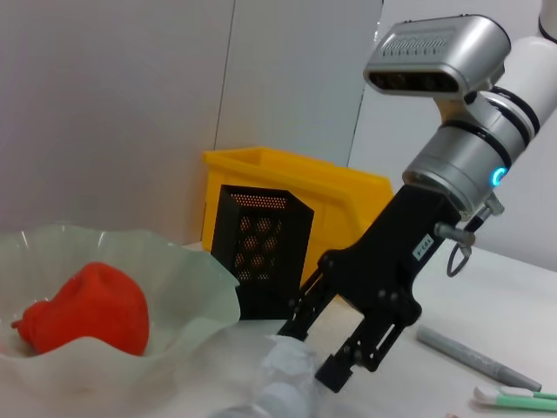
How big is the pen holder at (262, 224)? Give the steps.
True size ≈ 13.1 cm
Edge pixels: (248, 319), (268, 189)
Size in pixels = √((268 - 248)² + (319 - 189)²) = 132 px
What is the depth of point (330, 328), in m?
0.505
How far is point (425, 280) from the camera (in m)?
0.677
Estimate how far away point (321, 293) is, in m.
0.373
